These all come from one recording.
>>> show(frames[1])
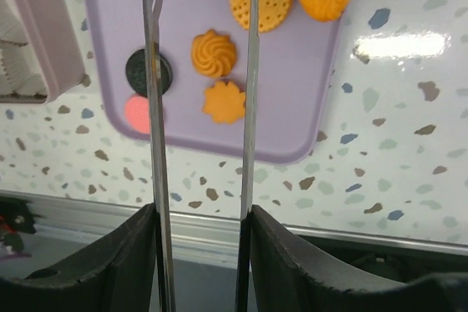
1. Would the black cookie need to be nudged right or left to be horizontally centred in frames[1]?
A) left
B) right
B
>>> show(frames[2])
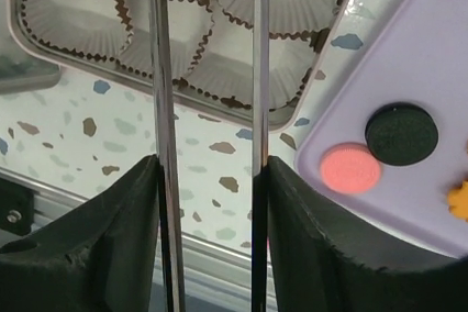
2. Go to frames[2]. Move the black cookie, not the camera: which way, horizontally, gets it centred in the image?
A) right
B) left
B
